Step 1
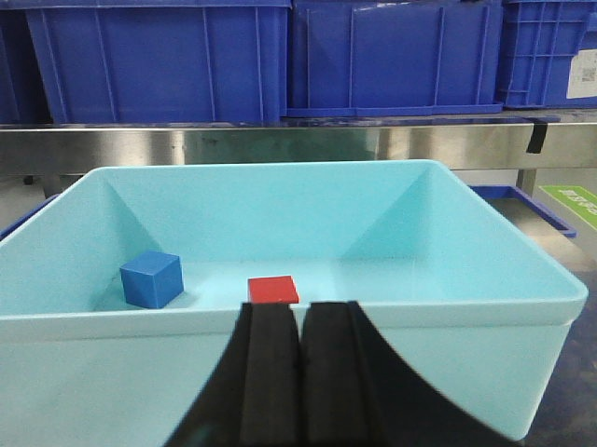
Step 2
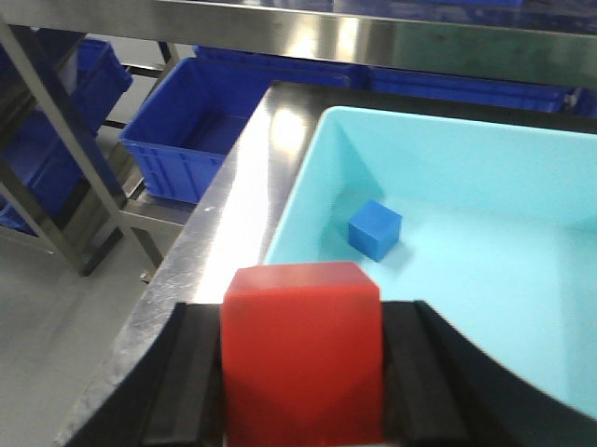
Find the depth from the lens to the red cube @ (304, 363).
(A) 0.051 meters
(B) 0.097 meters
B
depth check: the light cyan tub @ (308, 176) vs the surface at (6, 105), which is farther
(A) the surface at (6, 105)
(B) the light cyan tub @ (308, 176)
A
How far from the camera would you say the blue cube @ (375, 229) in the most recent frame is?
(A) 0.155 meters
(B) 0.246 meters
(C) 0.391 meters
C
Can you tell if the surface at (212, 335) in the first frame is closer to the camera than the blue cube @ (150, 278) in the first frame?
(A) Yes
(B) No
A
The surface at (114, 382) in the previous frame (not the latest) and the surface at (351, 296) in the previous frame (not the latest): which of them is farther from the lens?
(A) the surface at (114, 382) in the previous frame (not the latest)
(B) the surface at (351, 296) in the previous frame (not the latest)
B
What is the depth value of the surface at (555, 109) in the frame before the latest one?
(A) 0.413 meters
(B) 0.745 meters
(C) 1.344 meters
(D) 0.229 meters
B
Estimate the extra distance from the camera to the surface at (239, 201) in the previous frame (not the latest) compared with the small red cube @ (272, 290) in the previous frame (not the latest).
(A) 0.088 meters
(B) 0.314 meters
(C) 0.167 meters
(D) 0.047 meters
A
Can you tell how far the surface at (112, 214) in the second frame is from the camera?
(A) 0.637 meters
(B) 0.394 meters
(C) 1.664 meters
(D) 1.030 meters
D
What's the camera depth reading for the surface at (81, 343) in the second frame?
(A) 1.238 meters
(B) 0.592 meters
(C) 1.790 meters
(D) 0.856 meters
A
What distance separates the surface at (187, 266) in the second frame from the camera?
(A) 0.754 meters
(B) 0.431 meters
B
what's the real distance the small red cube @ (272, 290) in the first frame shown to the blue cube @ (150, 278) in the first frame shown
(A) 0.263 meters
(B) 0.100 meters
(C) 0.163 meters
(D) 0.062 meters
B
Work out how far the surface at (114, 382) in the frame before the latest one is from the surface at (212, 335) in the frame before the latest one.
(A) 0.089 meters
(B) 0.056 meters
B
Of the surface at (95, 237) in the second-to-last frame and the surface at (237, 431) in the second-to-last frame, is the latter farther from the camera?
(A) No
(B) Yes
A
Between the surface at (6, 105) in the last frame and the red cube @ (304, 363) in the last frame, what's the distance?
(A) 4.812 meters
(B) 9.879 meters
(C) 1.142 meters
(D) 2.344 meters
C
